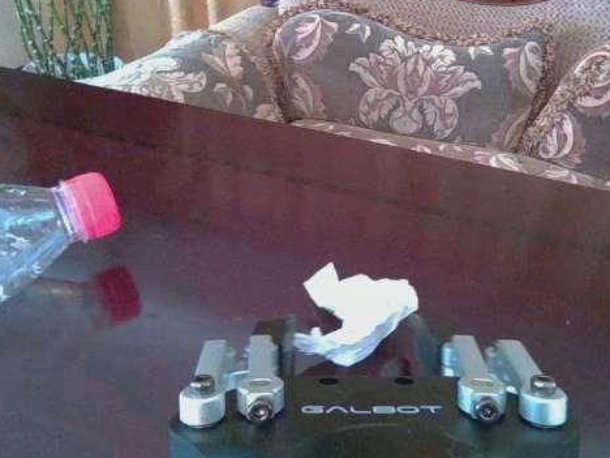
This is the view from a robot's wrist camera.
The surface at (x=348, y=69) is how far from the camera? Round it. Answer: 1.27 meters
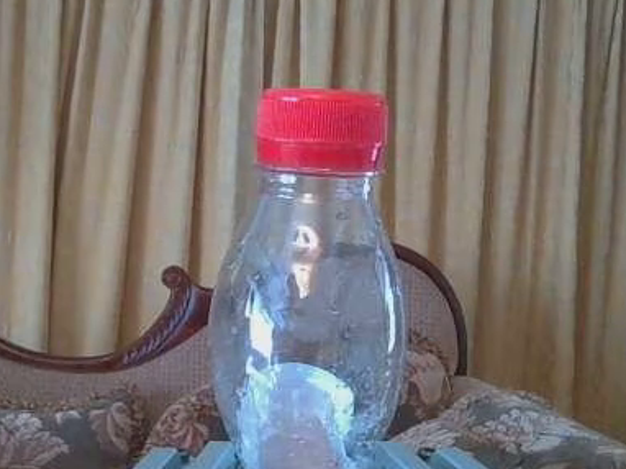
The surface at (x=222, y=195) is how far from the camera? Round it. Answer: 2.24 meters
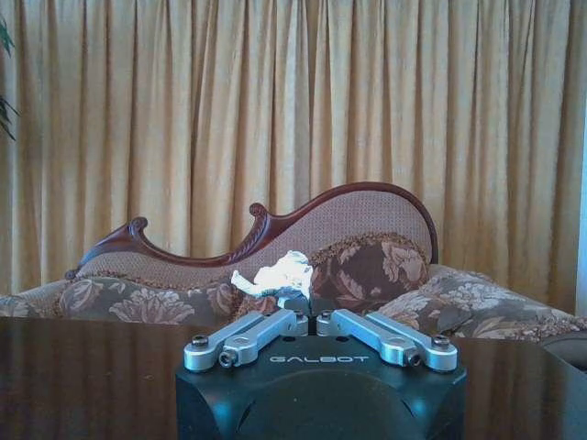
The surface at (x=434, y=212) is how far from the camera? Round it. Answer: 2.12 meters
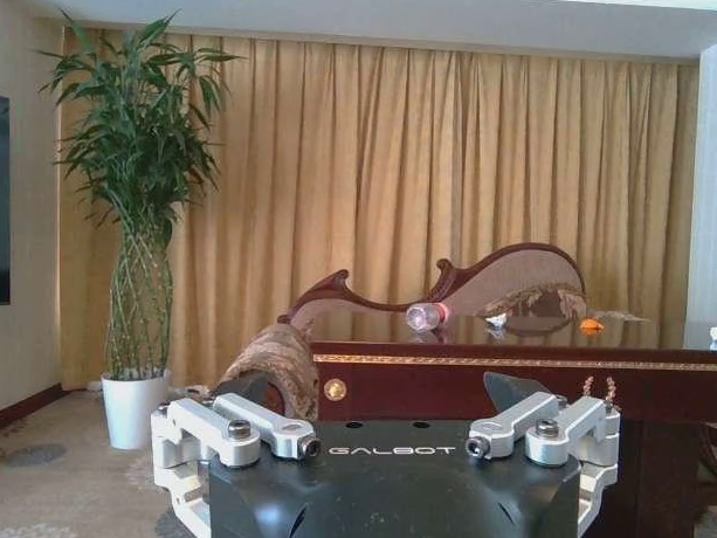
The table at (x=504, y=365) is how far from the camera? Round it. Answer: 0.93 meters
